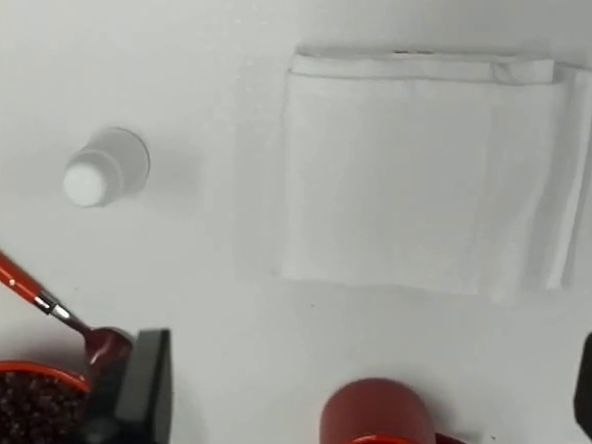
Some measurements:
Estimate how far from the lens the spot at (275, 104) is. A rough figure will do.
Answer:
approx. 19 in
Where along the depth axis is the spot at (582, 5), counting from the camera? A rough figure will do.
Answer:
approx. 18 in
In this picture, how far from the camera is the spot at (116, 138)? A rough figure will do.
Answer:
approx. 19 in
Measure how far the spot at (131, 150) and the spot at (98, 72) are from each other. A rough figure will do.
Answer:
approx. 2 in
Find the depth of the spot at (491, 374). A rough figure will do.
Answer:
approx. 21 in
